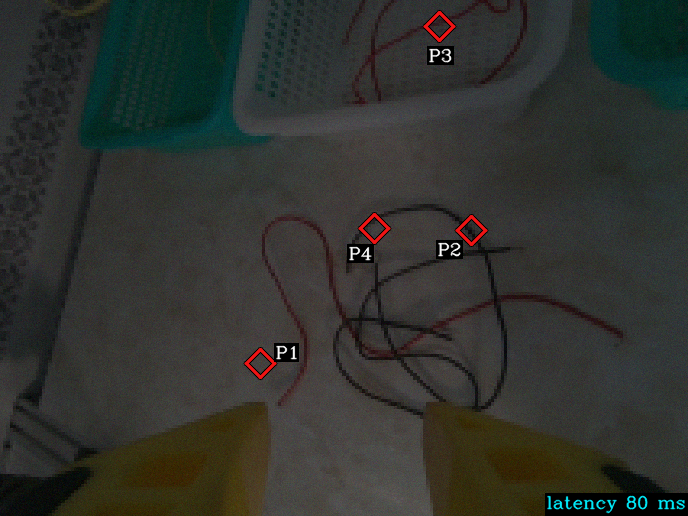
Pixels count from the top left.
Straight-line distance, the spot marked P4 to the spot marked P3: 197 millimetres.
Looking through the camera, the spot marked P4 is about 395 millimetres away.
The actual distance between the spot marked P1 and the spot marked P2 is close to 247 millimetres.
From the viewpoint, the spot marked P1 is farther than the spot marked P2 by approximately 91 millimetres.
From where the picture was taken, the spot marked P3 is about 390 millimetres away.
